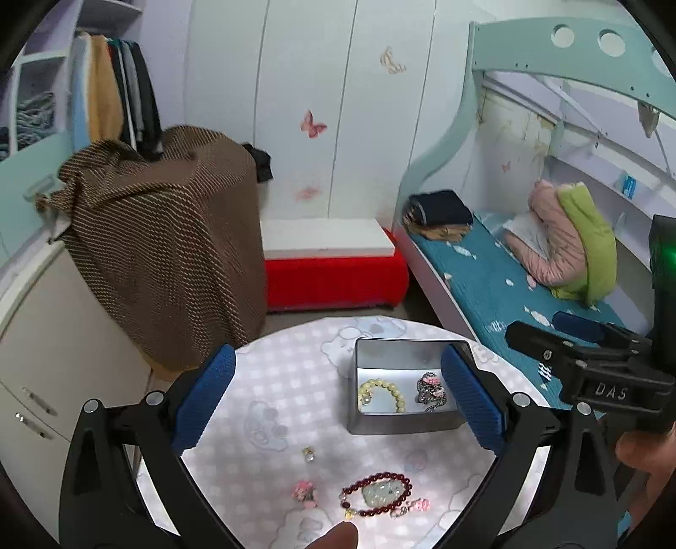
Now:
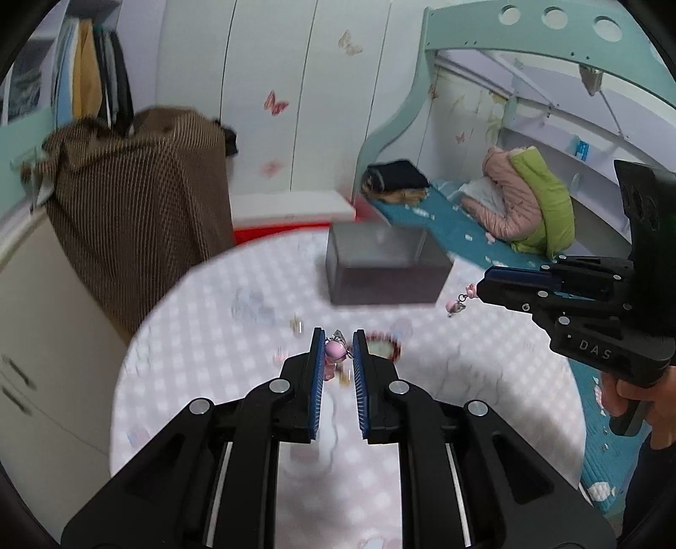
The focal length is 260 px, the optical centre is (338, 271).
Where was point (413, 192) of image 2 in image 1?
[456, 228]
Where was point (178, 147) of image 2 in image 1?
[198, 191]
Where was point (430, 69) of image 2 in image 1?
[478, 91]
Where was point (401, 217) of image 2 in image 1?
[441, 256]
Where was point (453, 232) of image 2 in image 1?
[494, 276]
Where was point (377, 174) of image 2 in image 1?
[418, 207]
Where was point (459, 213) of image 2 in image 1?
[501, 251]
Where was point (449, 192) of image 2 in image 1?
[492, 225]
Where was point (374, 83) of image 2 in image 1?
[419, 105]
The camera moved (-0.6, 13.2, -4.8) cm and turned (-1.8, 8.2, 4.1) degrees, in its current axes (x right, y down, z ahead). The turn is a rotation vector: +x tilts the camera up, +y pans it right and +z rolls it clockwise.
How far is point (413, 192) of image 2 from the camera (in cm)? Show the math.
Match in image 1: (456, 228)
Lens distortion: too large to triangulate
Depth ≈ 132.3 cm
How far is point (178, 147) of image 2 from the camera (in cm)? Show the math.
Match in image 1: (198, 191)
Lens distortion: too large to triangulate
Depth ≈ 47.8 cm
